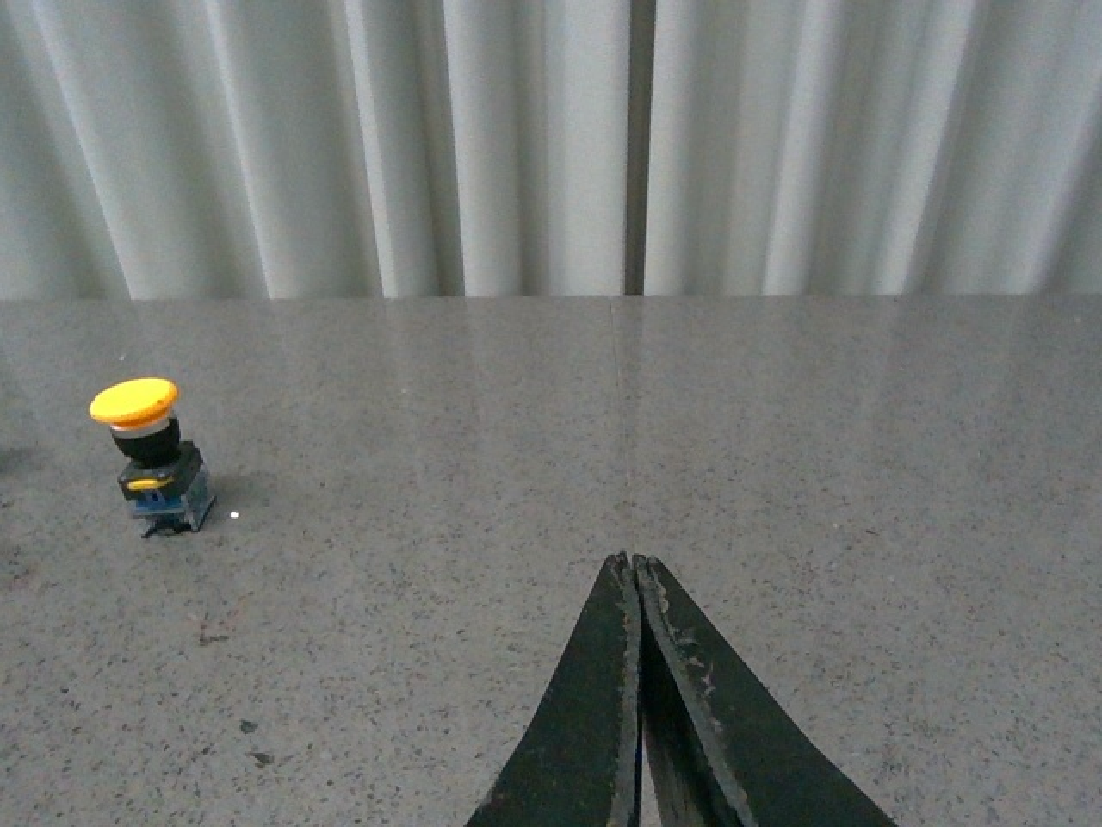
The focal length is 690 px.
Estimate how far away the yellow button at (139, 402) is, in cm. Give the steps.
Physical size: about 3.8 cm
Endpoints: (92, 402), (173, 402)
Size in the image = 173 - 92 = 81 px
Depth = focal length * physical size / size in the image = 690 * 3.8 / 81 = 32.4 cm
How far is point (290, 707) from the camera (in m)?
0.271
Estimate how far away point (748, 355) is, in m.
0.551
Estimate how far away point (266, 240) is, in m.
0.657
